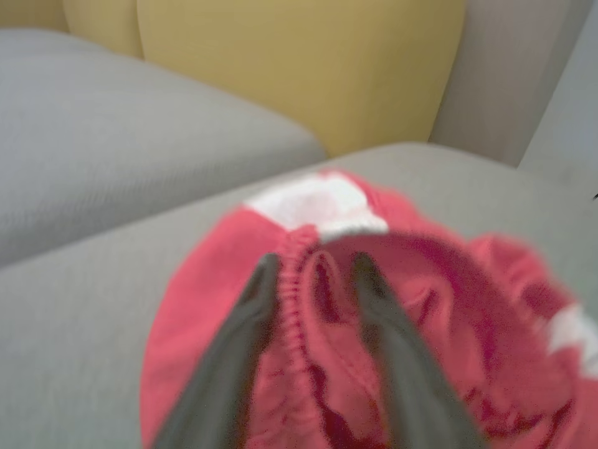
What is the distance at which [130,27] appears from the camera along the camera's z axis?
1245 millimetres

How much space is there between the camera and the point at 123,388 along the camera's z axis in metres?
0.137

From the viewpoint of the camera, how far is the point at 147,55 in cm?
122.1

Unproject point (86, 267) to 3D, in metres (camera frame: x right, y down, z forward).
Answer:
(-0.141, 0.029, 0.205)

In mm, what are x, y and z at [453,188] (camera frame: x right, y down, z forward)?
(186, -43, 360)

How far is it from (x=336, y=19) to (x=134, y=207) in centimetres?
48.3

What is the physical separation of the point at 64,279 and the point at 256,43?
28.09 inches

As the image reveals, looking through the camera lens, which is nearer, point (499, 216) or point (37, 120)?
point (499, 216)

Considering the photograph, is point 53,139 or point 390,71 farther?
point 390,71

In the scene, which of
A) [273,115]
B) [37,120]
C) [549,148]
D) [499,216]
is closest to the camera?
[499,216]

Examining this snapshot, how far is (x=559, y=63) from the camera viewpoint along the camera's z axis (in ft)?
2.131

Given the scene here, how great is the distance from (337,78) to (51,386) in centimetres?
61.3

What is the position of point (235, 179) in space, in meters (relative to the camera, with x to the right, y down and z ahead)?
(-0.091, -0.065, 0.451)

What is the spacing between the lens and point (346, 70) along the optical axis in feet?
1.905

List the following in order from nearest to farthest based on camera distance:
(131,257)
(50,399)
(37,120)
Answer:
1. (50,399)
2. (131,257)
3. (37,120)

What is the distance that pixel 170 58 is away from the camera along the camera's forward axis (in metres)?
1.080

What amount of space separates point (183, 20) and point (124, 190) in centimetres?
84.1

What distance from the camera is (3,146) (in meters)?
0.403

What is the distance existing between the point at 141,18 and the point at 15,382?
4.626ft

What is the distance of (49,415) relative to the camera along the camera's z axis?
0.125 meters

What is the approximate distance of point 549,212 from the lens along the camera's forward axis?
1.091 ft

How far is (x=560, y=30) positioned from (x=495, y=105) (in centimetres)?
17.3
